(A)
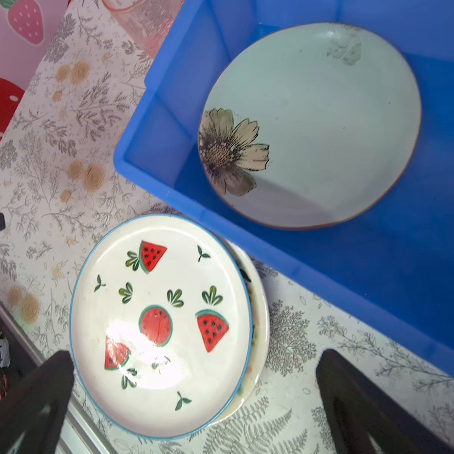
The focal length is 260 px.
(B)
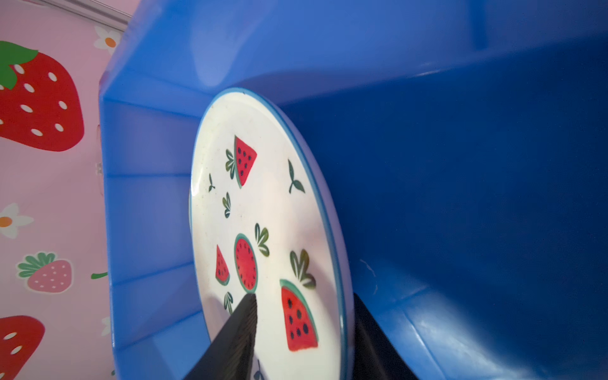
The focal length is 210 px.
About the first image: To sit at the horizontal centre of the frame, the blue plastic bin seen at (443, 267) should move left.
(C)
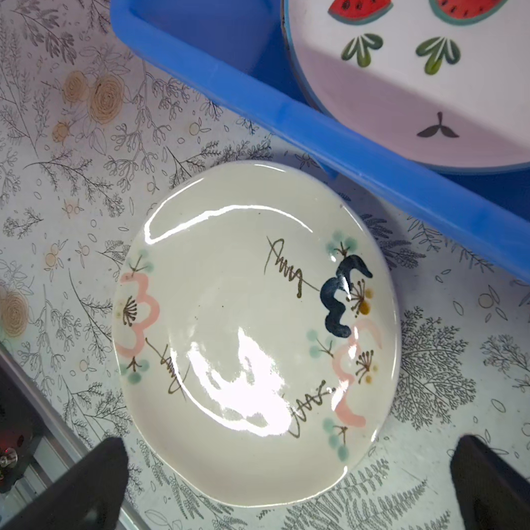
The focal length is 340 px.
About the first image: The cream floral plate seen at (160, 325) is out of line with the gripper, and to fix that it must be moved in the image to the right.
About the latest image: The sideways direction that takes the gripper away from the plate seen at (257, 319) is right.
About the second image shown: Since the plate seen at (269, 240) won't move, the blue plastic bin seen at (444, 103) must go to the left in the image to meet it.
